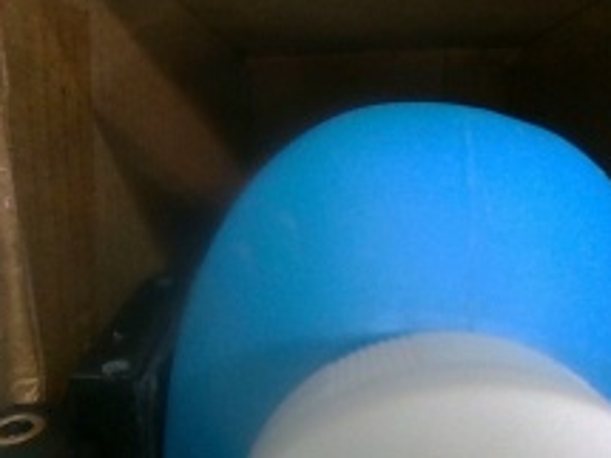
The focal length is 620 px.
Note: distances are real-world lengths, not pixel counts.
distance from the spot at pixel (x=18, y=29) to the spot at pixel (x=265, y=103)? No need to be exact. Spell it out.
Fifteen centimetres
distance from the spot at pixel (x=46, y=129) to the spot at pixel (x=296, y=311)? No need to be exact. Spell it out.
Four centimetres
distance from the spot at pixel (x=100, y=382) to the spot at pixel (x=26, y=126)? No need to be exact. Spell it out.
Three centimetres
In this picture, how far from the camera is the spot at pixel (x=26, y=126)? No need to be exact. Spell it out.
Seven centimetres
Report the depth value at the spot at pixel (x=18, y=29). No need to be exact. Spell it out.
Seven centimetres
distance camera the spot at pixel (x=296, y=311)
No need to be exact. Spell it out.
Seven centimetres
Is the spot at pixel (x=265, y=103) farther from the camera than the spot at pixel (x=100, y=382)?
Yes
